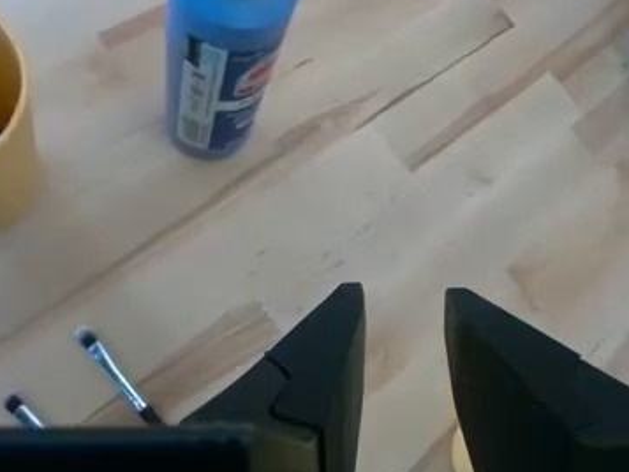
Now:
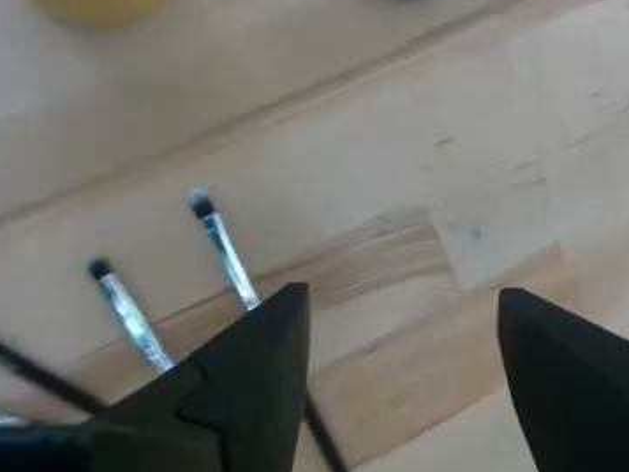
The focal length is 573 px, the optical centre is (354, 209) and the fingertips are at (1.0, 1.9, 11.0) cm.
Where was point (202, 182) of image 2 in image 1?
[83, 322]
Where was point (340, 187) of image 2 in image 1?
[190, 302]
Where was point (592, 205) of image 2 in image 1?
[384, 270]
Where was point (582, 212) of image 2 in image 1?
[377, 277]
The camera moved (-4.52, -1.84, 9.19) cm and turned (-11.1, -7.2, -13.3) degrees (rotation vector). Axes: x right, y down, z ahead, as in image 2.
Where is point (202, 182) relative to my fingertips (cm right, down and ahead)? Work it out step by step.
Same point in image 1: (83, 322)
Lens distortion: small
With the camera's turn undone = (83, 322) rotated by (11.1, 7.2, 13.3) degrees = (163, 154)
Shift in x = 163 - 202 = -39 px
Pixels from centre = 163 - 354 = -191 px
Depth = (focal length · move right - pixels from centre · move ahead) / shift = (573 · (-4.52) - (-191) · 9.19) / (-39) = (-2589.96 - (-1755.29)) / (-39) = -834.67 / (-39) = 21.4 cm
Right of the camera = (x - centre x) · depth / focal length = (202 - 354) · 21.4 / 573 = -5.7 cm
Down from the camera = (y - centre y) · depth / focal length = (182 - 209) · 21.4 / 573 = -1.0 cm
Offset = (right, down, depth) - fingertips = (-5.7, -1.0, 21.4) - (1.0, 1.9, 11.0) = (-6.7, -2.9, 10.4) cm
Would closing now pinch that exact spot? no
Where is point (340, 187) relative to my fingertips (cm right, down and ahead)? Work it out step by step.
Same point in image 1: (190, 302)
Lens distortion: small
With the camera's turn undone = (190, 302) rotated by (11.1, 7.2, 13.3) degrees = (262, 159)
Shift in x = 262 - 340 = -78 px
Pixels from centre = 262 - 354 = -92 px
Depth = (focal length · move right - pixels from centre · move ahead) / shift = (573 · (-4.52) - (-92) · 9.19) / (-78) = (-2589.96 - (-845.48)) / (-78) = -1744.48 / (-78) = 22.4 cm
Right of the camera = (x - centre x) · depth / focal length = (340 - 354) · 22.4 / 573 = -0.5 cm
Down from the camera = (y - centre y) · depth / focal length = (187 - 209) · 22.4 / 573 = -0.9 cm
Offset = (right, down, depth) - fingertips = (-0.5, -0.9, 22.4) - (1.0, 1.9, 11.0) = (-1.5, -2.8, 11.4) cm
Would closing now pinch that exact spot? no
